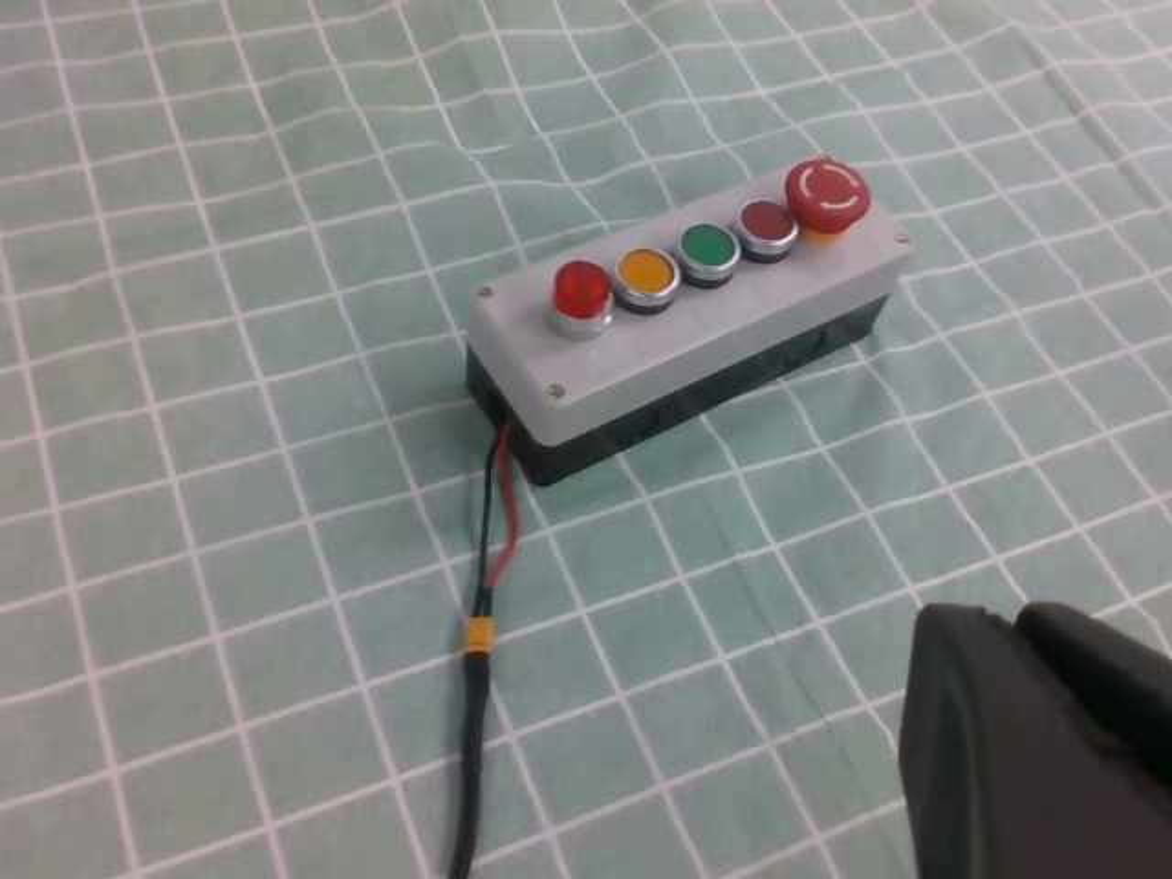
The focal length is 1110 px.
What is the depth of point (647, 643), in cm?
46.3
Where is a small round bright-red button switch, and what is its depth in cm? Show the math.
Position in the image: (828, 193)
Edge pixels: (793, 214), (859, 175)
Size in pixels = sqrt((859 - 793)^2 + (214 - 175)^2) = 77 px
Real size ≈ 3.7 cm
Distance from the camera = focal length * real size / size in pixels = 1110 * 3.7 / 77 = 53.3 cm
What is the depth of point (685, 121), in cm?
63.9
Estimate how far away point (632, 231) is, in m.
0.500
